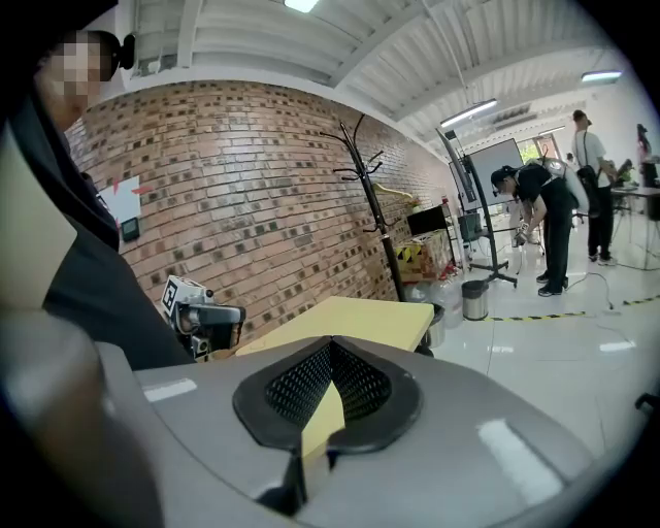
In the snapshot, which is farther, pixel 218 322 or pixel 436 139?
pixel 436 139

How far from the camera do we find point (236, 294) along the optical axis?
644 mm

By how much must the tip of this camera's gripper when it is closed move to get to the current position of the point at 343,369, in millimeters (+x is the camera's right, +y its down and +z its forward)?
(13, 19, -17)

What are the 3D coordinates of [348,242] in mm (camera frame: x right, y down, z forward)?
(99, -127, 1090)

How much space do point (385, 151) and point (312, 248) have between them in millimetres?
1615

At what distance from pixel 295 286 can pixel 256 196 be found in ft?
1.73

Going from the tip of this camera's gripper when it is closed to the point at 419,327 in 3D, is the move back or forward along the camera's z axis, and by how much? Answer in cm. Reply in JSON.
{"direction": "forward", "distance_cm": 28.9}

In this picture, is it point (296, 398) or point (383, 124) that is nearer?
point (296, 398)

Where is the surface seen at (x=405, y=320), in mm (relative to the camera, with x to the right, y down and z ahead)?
(229, 190, 453)

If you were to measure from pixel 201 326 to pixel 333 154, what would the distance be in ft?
4.38

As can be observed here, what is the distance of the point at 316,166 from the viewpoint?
0.99 m

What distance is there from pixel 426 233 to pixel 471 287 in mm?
689

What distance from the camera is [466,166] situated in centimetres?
119.4

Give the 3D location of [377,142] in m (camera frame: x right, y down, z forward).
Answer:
(0.515, -1.389, 1.536)

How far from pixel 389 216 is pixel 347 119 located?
110.7 cm

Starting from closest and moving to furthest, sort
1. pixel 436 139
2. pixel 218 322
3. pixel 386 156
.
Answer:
pixel 218 322 < pixel 386 156 < pixel 436 139

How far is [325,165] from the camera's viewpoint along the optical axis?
40.90 inches

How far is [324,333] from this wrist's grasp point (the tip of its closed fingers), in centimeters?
51.4

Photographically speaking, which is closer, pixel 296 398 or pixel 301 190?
pixel 296 398

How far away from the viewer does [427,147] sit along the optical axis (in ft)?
9.84

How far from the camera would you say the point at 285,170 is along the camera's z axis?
84.8 cm

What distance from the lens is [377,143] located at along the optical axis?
153.3cm

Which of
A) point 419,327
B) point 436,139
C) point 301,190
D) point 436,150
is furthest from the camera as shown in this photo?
point 436,150

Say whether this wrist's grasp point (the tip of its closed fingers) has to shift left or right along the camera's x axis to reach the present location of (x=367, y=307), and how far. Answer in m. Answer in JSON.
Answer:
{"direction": "right", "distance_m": 0.150}

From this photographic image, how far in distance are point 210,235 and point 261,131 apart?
0.73 meters

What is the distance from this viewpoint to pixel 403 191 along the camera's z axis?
5.670ft

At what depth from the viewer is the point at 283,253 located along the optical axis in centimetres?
80.3
